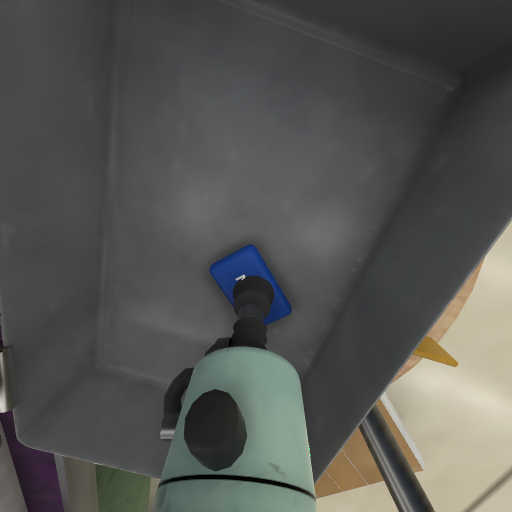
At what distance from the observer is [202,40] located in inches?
3.58

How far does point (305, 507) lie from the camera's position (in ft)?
0.14

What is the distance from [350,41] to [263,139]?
52mm

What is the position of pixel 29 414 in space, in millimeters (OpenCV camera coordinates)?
(-127, 89, 115)

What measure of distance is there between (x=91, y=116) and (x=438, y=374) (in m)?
1.06

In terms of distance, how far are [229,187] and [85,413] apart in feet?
0.57

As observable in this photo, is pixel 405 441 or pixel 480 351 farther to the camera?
pixel 480 351

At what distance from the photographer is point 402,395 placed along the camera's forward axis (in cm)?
75.8

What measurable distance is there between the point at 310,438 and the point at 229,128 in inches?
7.28

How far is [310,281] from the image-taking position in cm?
12.7

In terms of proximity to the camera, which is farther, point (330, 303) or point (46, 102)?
point (330, 303)

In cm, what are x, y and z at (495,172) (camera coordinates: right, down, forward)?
(8.2, -2.9, 7.0)

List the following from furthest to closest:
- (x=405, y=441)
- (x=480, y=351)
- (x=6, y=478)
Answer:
1. (x=480, y=351)
2. (x=405, y=441)
3. (x=6, y=478)

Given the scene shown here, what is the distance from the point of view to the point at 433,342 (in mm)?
107

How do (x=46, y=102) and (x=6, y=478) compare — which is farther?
(x=6, y=478)

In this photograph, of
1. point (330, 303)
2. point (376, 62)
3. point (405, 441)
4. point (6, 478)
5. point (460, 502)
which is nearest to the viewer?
point (376, 62)

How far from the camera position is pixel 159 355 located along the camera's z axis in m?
0.15

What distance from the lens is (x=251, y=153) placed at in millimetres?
105

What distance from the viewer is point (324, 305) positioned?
0.13m

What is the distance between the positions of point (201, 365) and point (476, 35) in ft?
0.49

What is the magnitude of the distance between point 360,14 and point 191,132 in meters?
0.08

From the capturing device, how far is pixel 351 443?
64.6 centimetres

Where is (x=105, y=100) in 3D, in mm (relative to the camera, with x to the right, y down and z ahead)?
(-71, -73, 96)
